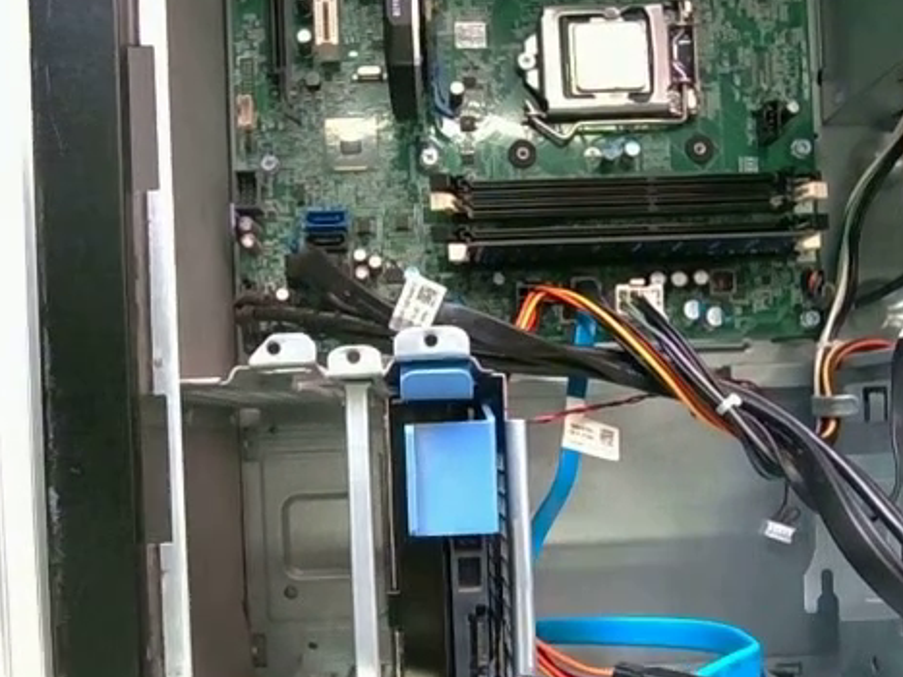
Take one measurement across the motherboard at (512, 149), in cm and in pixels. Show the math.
Actual size ≈ 24.3 cm
Edge pixels: (233, 149), (813, 149)
Apparent size = 813 - 233 = 580 px
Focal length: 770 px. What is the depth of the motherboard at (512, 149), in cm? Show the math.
Depth = focal length · actual size / apparent size = 770 · 24.3 / 580 = 32.3 cm
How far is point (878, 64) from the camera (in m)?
0.291
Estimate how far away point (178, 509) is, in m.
0.166
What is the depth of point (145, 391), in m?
0.162
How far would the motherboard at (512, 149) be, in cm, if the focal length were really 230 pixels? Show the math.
Depth = focal length · actual size / apparent size = 230 · 24.3 / 580 = 9.6 cm
